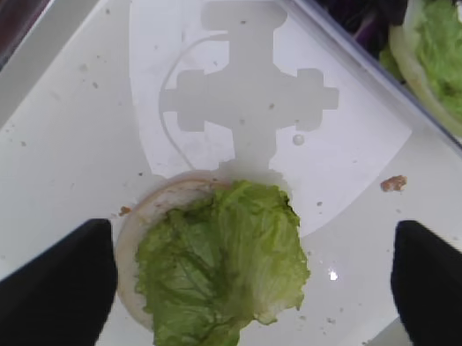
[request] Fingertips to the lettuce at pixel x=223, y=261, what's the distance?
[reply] 9.2 cm
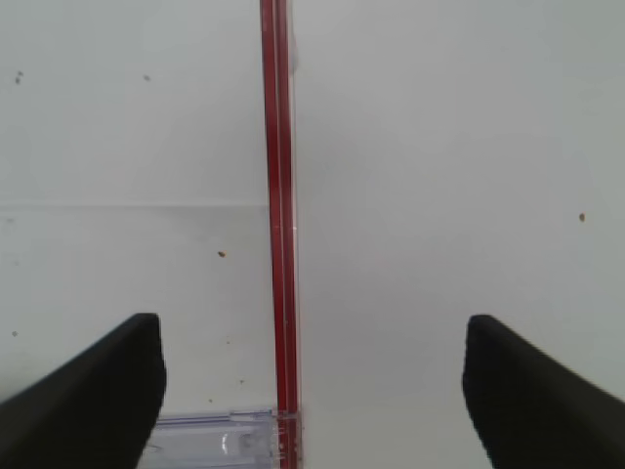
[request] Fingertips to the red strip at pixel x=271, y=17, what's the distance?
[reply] 13.6 cm
